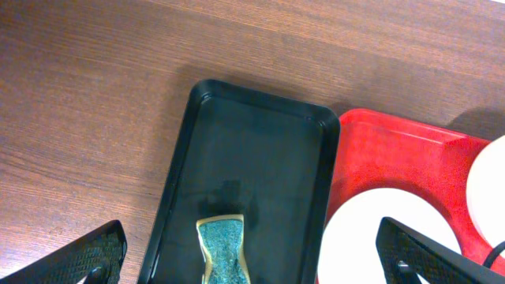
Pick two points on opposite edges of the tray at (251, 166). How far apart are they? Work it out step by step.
Actual size: about 19.2 cm
Edge pixels: (167, 179), (324, 218)
Size in pixels = sqrt((324 - 167)^2 + (218 - 179)^2) = 162 px
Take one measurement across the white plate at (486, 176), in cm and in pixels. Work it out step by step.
Actual size: about 12.4 cm
Edge pixels: (485, 147), (485, 239)
Size in pixels = 239 - 147 = 92 px
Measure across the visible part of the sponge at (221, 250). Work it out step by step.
Actual size: about 4.5 cm
Edge pixels: (203, 252), (242, 248)
Size in pixels = sqrt((242 - 203)^2 + (252 - 248)^2) = 39 px
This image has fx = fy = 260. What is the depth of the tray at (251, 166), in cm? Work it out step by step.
Distance = focal length * actual size / size in pixels = 260 * 19.2 / 162 = 30.8 cm
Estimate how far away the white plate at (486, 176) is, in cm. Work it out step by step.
Distance = focal length * actual size / size in pixels = 260 * 12.4 / 92 = 35.0 cm
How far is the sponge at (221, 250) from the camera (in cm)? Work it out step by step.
Distance = focal length * actual size / size in pixels = 260 * 4.5 / 39 = 30.0 cm
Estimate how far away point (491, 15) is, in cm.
42.4
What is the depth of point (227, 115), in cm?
34.4
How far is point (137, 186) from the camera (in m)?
0.32
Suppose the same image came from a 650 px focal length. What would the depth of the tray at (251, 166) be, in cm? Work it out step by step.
Distance = focal length * actual size / size in pixels = 650 * 19.2 / 162 = 77.0 cm
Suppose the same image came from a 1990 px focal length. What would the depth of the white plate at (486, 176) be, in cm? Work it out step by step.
Distance = focal length * actual size / size in pixels = 1990 * 12.4 / 92 = 268.2 cm
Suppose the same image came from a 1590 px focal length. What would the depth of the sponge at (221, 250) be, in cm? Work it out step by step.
Distance = focal length * actual size / size in pixels = 1590 * 4.5 / 39 = 183.5 cm
